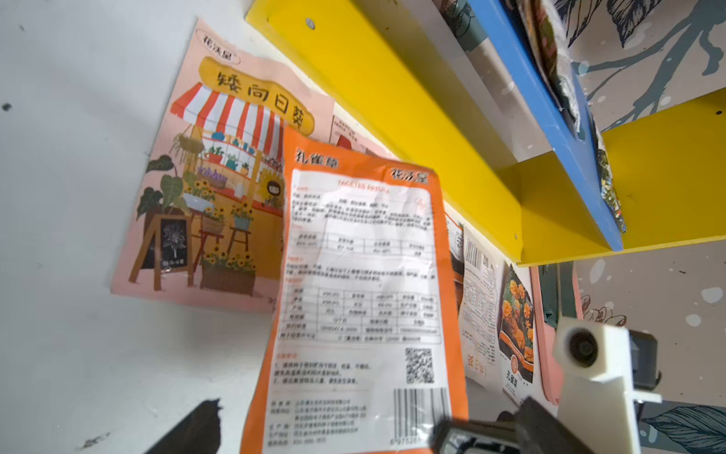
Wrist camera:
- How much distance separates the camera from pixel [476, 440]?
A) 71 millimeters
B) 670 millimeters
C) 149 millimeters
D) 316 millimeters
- C) 149 millimeters
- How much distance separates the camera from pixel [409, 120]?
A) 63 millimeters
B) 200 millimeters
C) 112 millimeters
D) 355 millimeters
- D) 355 millimeters
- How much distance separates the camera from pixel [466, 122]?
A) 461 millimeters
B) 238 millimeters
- A) 461 millimeters
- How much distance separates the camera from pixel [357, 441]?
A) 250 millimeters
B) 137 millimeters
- B) 137 millimeters
